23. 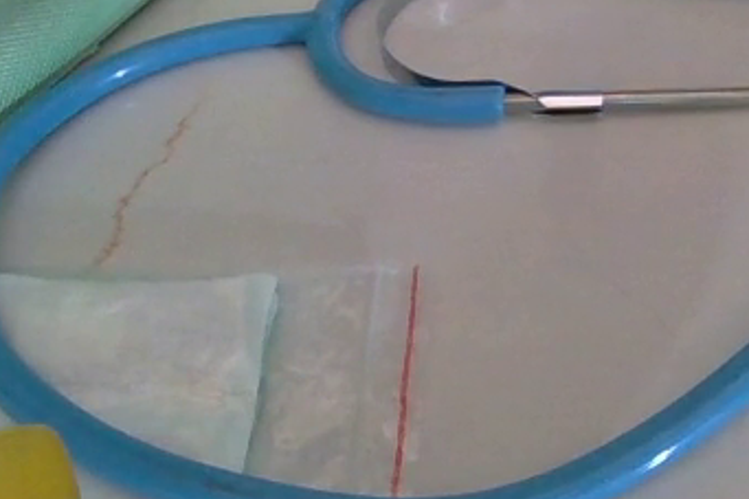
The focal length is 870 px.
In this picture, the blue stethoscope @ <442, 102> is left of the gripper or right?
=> left
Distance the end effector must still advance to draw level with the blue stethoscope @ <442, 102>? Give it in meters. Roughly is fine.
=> 0.13 metres
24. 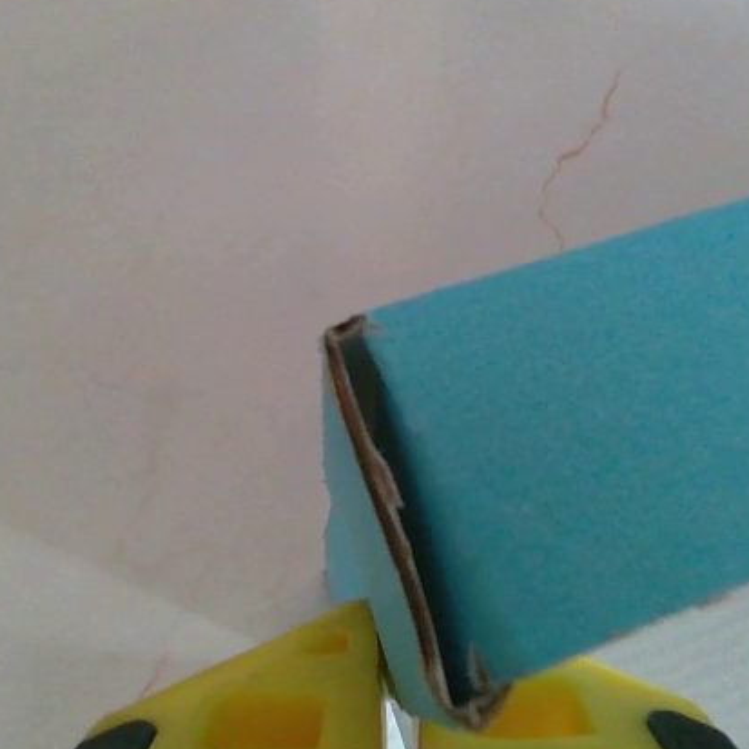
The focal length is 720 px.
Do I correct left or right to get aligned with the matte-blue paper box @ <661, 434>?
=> right
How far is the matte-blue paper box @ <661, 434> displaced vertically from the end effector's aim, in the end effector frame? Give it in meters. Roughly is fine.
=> up: 0.05 metres
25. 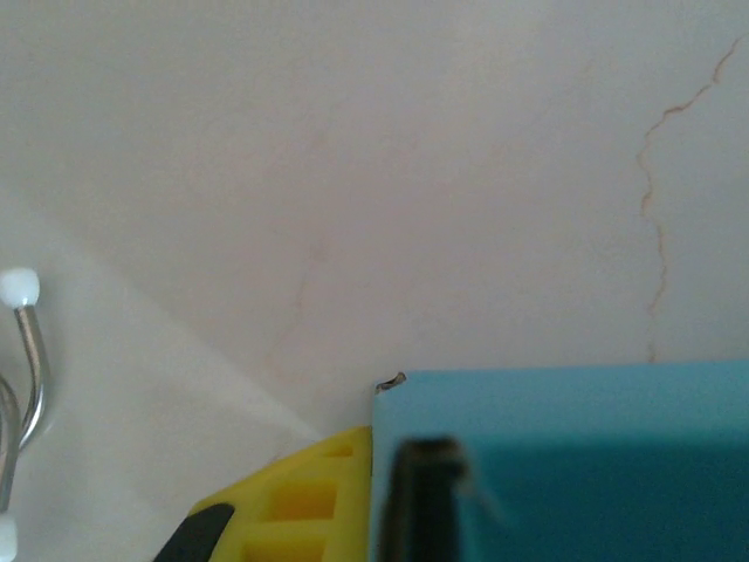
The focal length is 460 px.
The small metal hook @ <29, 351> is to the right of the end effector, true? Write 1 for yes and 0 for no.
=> 0
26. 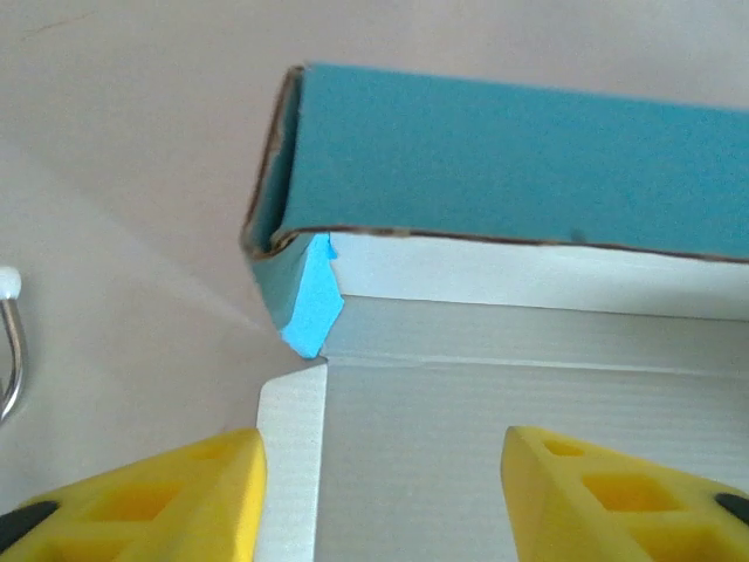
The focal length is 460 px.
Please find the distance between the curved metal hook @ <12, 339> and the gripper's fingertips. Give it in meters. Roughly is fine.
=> 0.16 metres
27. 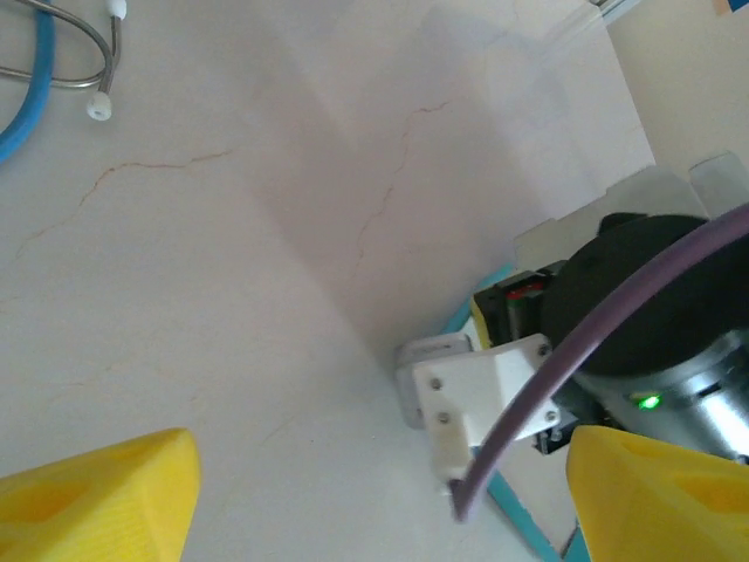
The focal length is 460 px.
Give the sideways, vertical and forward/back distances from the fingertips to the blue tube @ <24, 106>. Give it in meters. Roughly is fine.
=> left: 0.17 metres, up: 0.05 metres, forward: 0.16 metres
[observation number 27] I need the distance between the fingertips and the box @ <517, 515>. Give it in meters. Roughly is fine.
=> 0.30 metres
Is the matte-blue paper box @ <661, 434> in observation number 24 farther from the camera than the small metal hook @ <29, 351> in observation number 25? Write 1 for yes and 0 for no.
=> 0
